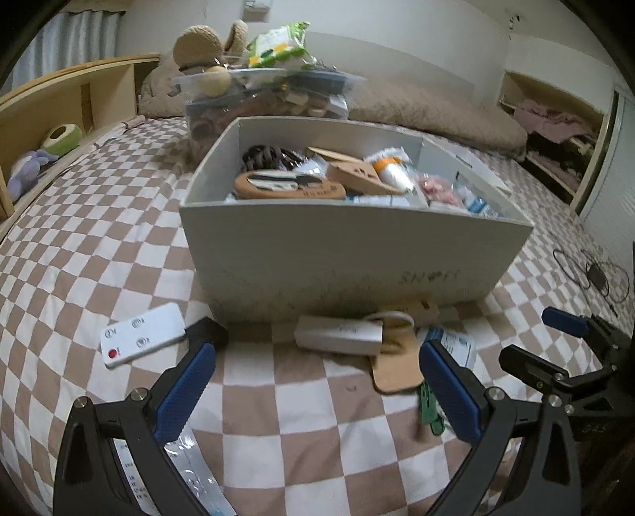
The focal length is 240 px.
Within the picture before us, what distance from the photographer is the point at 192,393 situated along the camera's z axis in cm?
8.1

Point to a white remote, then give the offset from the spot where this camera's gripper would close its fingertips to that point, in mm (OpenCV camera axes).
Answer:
(143, 333), offset (-142, 15, 30)

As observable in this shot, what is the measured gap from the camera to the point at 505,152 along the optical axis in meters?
0.877

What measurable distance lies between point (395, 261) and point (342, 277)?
0.040 m

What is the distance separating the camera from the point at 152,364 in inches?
5.89

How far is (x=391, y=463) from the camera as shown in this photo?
12.3cm

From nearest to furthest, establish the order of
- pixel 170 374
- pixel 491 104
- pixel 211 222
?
pixel 170 374, pixel 211 222, pixel 491 104

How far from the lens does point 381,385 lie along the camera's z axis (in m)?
0.164

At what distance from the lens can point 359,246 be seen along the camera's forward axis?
0.501ft

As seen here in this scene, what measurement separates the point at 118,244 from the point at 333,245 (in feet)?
0.898

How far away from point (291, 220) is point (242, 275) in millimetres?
54

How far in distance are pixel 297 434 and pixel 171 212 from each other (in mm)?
317

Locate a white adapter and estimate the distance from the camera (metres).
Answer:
(337, 335), 0.170 metres

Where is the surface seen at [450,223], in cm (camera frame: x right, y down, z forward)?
(9.4, -3.4, 14.8)

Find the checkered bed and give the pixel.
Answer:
[99, 237]

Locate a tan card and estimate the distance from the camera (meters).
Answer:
[397, 369], 0.170 meters

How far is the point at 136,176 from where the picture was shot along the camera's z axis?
360 millimetres

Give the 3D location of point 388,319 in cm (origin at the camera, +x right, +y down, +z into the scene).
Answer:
(6.1, 3.9, 19.3)

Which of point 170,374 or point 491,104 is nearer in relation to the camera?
point 170,374

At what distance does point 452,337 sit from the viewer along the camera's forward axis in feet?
0.653

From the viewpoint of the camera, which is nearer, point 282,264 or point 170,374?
point 170,374
